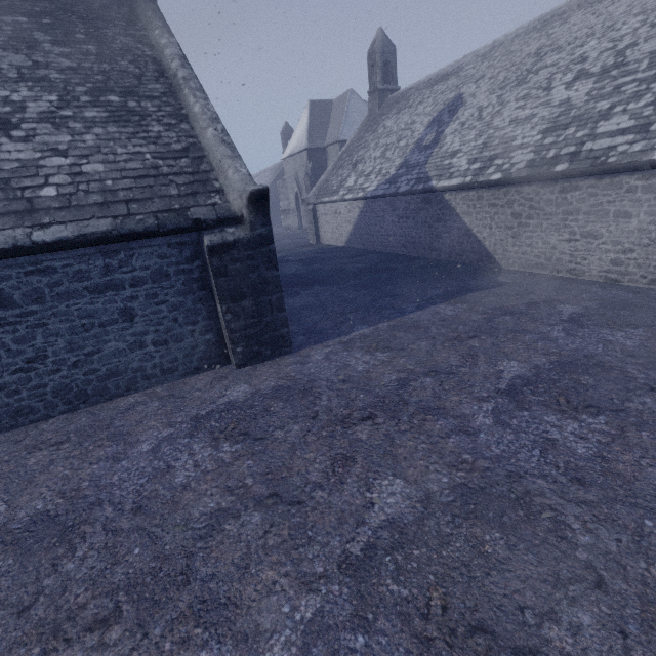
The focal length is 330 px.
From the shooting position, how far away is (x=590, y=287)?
8.59 metres

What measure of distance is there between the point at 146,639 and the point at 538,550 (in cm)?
323

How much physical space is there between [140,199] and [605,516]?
7482mm

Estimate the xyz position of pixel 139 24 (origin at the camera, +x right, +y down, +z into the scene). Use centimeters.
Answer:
(-479, -775, 836)

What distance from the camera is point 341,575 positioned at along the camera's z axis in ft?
9.11

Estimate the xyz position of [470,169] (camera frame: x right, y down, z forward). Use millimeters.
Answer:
(5214, -5775, 11961)

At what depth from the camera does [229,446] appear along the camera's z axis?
448 cm

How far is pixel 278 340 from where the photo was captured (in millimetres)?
6859

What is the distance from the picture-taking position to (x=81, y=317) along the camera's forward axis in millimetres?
5504

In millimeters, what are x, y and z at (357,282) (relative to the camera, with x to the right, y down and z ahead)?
(1076, -1680, 12078)

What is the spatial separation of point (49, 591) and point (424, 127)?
1977 centimetres

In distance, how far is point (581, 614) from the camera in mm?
2344

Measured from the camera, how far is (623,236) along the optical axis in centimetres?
825

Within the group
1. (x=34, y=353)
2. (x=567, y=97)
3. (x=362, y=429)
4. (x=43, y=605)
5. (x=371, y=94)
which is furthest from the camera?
(x=371, y=94)

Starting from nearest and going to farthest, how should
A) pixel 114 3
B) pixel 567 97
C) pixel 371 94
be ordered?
pixel 114 3 < pixel 567 97 < pixel 371 94

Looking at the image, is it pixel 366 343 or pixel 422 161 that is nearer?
pixel 366 343

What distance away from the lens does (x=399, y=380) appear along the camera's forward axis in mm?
5504

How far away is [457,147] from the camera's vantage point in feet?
43.9

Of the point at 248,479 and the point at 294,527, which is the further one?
the point at 248,479

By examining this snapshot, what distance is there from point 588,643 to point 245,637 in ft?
7.84

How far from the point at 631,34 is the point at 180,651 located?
16.9 meters

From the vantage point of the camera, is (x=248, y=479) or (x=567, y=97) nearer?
(x=248, y=479)

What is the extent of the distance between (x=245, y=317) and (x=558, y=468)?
525 centimetres
